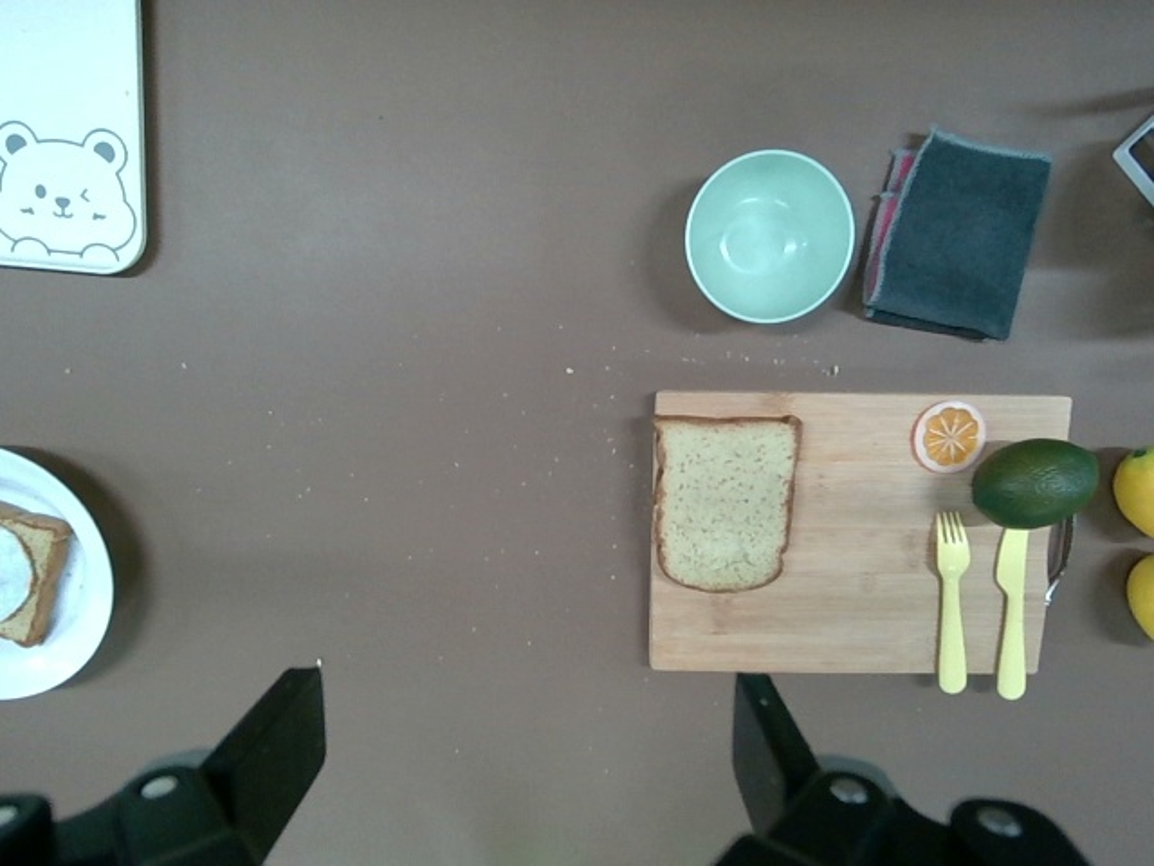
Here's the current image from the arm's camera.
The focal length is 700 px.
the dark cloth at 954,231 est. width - 4.7 inches
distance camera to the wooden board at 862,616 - 22.8 inches
